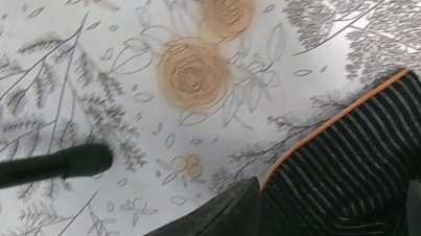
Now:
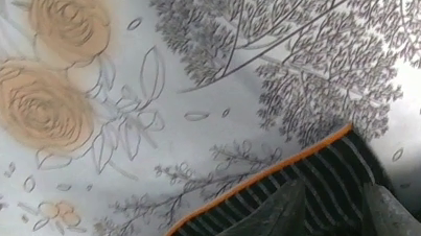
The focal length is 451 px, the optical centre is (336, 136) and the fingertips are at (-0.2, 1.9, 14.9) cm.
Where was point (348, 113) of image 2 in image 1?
[406, 63]
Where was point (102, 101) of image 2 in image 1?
[238, 66]
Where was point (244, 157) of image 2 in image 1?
[334, 103]
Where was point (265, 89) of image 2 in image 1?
[352, 49]
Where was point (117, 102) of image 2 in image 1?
[248, 66]
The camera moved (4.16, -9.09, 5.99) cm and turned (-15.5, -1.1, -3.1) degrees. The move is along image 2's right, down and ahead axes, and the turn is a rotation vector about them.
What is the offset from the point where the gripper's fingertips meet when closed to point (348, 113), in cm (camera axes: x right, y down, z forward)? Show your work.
In image 1: (406, 63)
Lens distortion: small
With the camera's turn undone = (406, 63) rotated by (15.5, 1.1, 3.1) degrees = (429, -67)
Shift in y = -67 - 113 = -180 px
Pixels from centre = -67 - 136 = -203 px
Depth = (focal length * move down - pixels from centre * move ahead) / shift = (451 * (-9.09) - (-203) * 5.99) / (-180) = (-4099.59 - (-1215.97)) / (-180) = -2883.62 / (-180) = 16.0 cm
Right of the camera = (x - centre x) * depth / focal length = (348 - 336) * 16.0 / 451 = 0.4 cm
Down from the camera = (y - centre y) * depth / focal length = (113 - 136) * 16.0 / 451 = -0.8 cm
From the fingertips = (right, down, depth) - fingertips = (0.4, -0.8, 16.0) - (-0.2, 1.9, 14.9) = (0.6, -2.7, 1.1) cm
Would the fingertips close on that exact spot? no
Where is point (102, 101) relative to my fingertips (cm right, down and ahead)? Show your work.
In image 1: (238, 66)
Lens distortion: small
With the camera's turn undone = (238, 66) rotated by (15.5, 1.1, 3.1) degrees = (247, -73)
Shift in y = -73 - 101 = -174 px
Pixels from centre = -73 - 136 = -209 px
Depth = (focal length * move down - pixels from centre * move ahead) / shift = (451 * (-9.09) - (-209) * 5.99) / (-174) = (-4099.59 - (-1251.91)) / (-174) = -2847.68 / (-174) = 16.4 cm
Right of the camera = (x - centre x) * depth / focal length = (102 - 336) * 16.4 / 451 = -8.5 cm
Down from the camera = (y - centre y) * depth / focal length = (101 - 136) * 16.4 / 451 = -1.3 cm
From the fingertips = (right, down, depth) - fingertips = (-8.5, -1.3, 16.4) - (-0.2, 1.9, 14.9) = (-8.3, -3.2, 1.5) cm
Would the fingertips close on that exact spot? no
